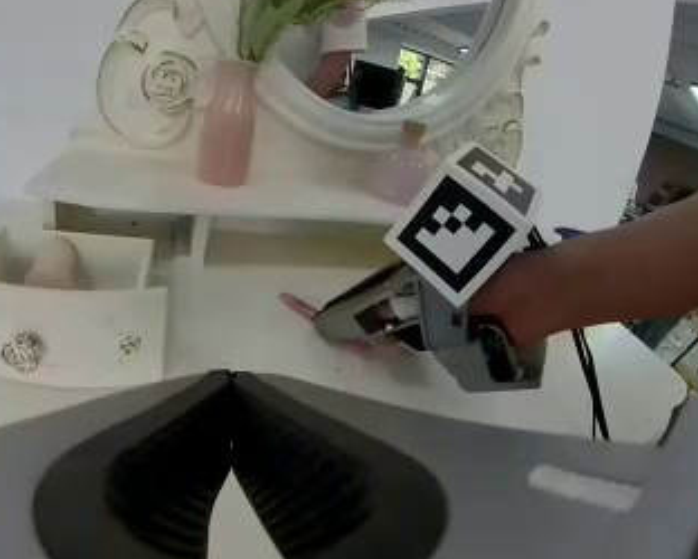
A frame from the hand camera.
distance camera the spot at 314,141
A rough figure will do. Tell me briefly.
Close to 415 millimeters.
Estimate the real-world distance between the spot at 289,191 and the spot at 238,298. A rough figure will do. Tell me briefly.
~138 millimeters
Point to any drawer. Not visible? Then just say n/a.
50,309
